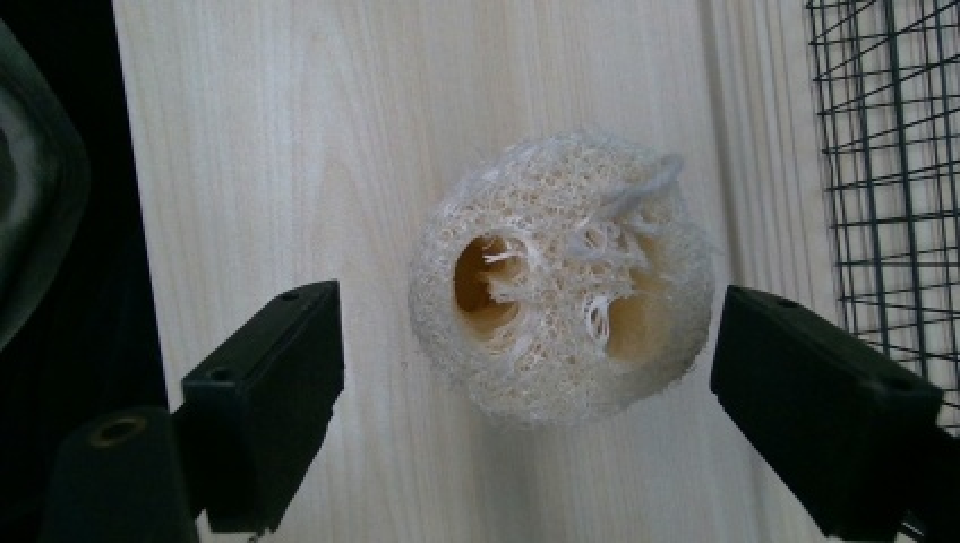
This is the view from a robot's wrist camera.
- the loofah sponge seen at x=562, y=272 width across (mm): 60
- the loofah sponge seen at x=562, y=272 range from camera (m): 0.096
